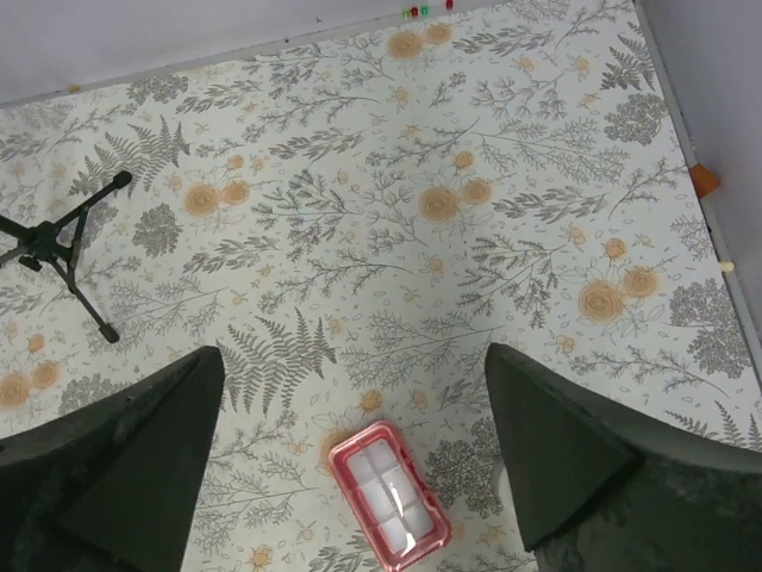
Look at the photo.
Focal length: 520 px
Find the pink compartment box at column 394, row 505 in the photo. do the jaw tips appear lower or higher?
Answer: Higher.
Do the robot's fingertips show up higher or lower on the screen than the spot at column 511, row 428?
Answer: Higher.
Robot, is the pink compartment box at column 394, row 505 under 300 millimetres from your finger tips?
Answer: Nope.
